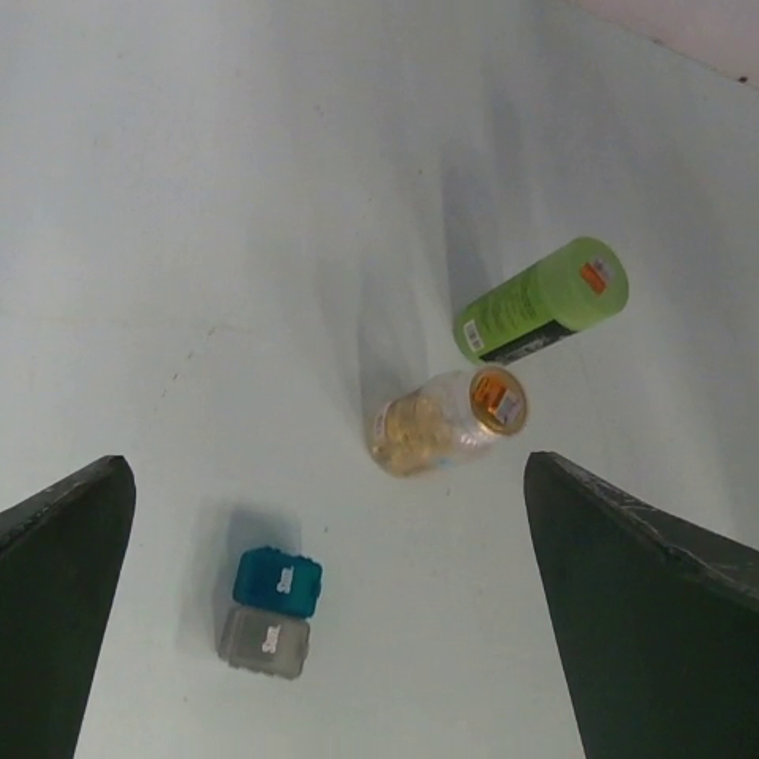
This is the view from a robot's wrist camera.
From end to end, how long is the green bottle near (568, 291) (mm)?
About 113 millimetres
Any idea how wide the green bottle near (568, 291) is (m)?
About 0.046 metres
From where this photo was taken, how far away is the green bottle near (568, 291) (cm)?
About 37.9 centimetres
